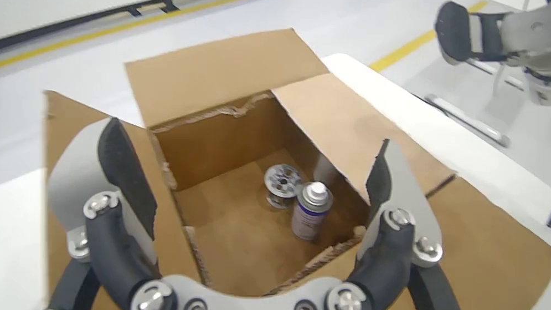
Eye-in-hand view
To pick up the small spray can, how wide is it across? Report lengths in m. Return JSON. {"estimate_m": 0.043}
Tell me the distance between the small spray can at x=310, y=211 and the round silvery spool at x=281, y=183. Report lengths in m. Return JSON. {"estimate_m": 0.079}
